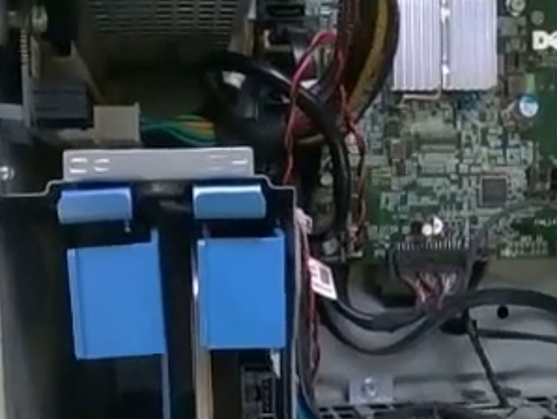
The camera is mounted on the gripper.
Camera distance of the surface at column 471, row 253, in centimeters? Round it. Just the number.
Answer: 32
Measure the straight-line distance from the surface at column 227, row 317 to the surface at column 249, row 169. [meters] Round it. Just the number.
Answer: 0.04
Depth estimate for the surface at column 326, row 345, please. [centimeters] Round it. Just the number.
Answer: 33
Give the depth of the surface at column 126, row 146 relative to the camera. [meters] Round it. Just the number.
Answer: 0.23
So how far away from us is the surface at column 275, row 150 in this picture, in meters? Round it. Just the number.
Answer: 0.27
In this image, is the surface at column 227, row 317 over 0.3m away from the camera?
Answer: Nope.
